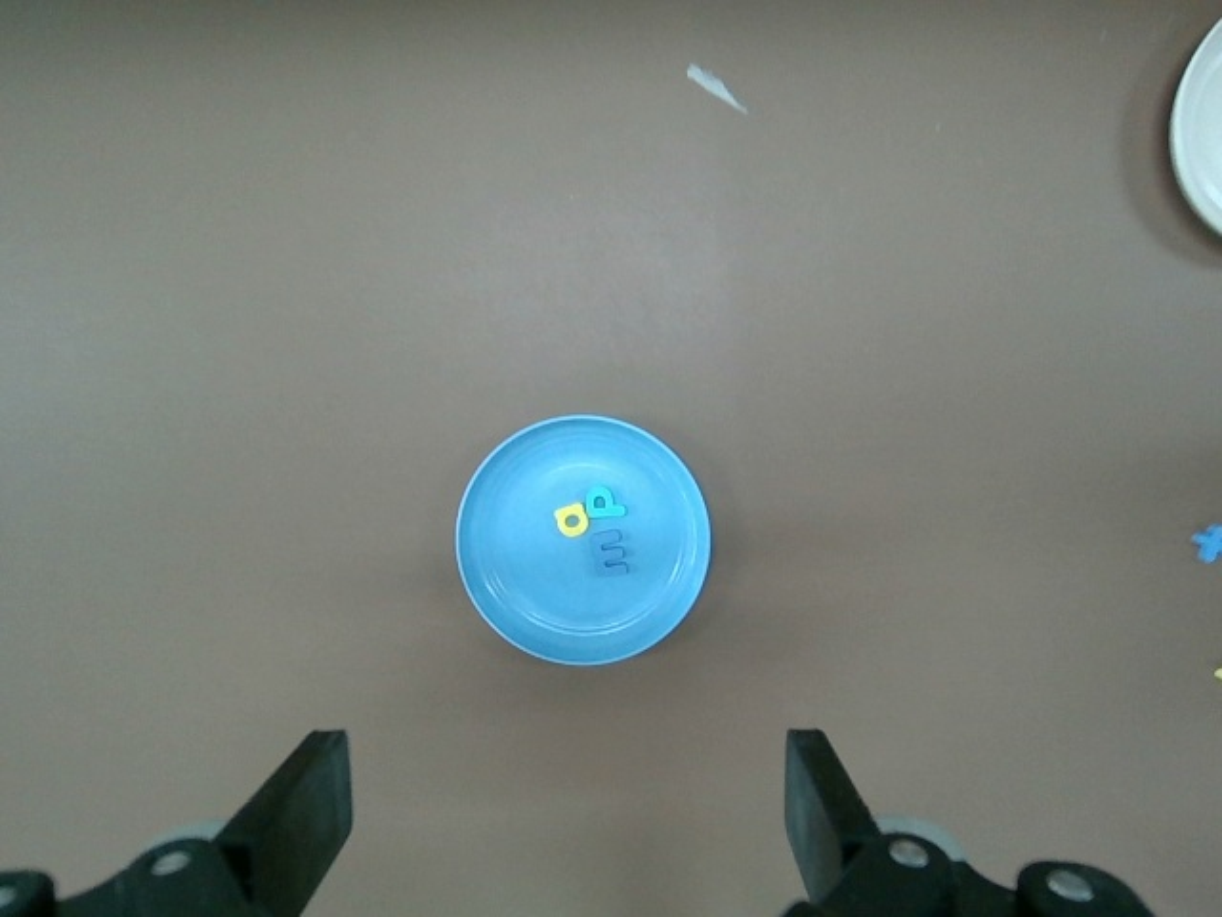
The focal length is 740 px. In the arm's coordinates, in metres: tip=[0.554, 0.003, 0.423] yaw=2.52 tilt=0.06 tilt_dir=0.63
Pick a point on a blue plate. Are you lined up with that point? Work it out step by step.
Blue plate: pixel (583, 543)
Where the gripper would land: (613, 470)
Gap right in the picture ≈ -0.026 m
Gap up in the picture ≈ -0.058 m
Picture right, in the arm's axes = (cos(yaw), sin(yaw)) = (cos(2.52), sin(2.52)) = (-0.813, 0.582)
Picture up, in the arm's axes = (-sin(yaw), cos(yaw)) = (-0.582, -0.813)
Move = gap right × picture right + gap up × picture up = -0.026 × (-0.813, 0.582) + (-0.058) × (-0.582, -0.813) = (0.055, 0.032) m
New position = tip + move = (0.554, 0.003) + (0.055, 0.032) = (0.609, 0.035) m
Length of the move = √(0.055² + 0.032²) = 0.064 m
Lined up (within 0.02 m)? 0.064 ≥ 0.02, so no
